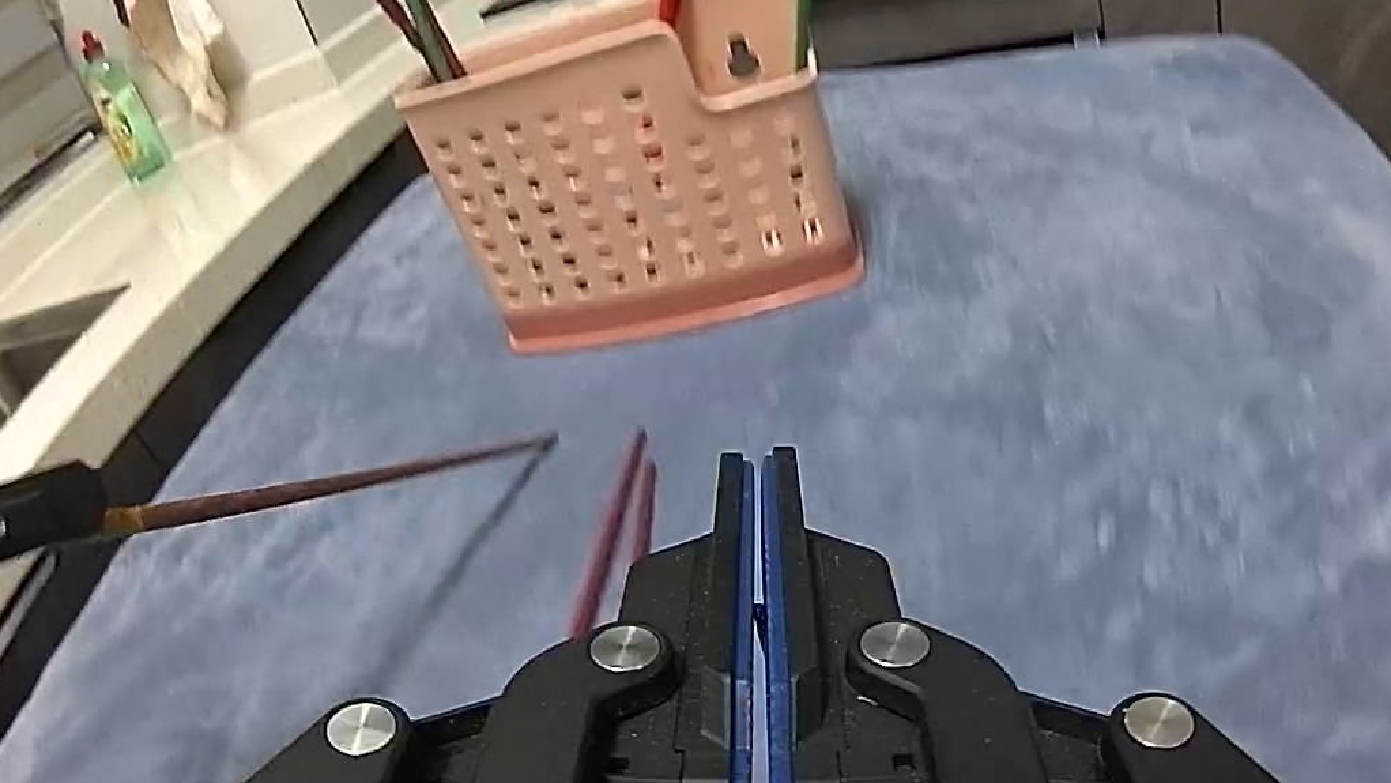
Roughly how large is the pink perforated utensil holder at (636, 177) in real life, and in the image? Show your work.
True span ≈ 16.2 cm
Edge pixels: (586, 6), (667, 332)
Apparent span = √((667 − 586)² + (332 − 6)²) = 336 px
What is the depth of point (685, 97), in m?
0.342
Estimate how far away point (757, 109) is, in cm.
34.9
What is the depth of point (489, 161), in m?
0.365
